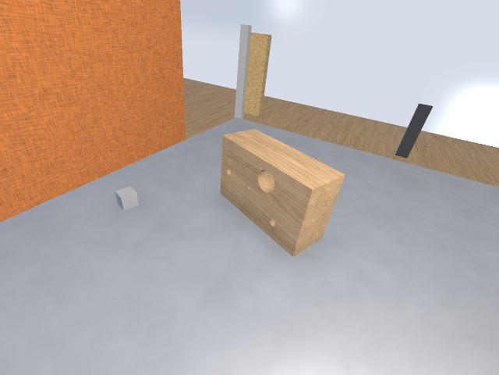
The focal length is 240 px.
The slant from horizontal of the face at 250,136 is 0 deg.
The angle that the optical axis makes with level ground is 33 deg.
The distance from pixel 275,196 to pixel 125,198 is 21.8 cm.
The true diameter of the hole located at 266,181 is 3.2 cm.
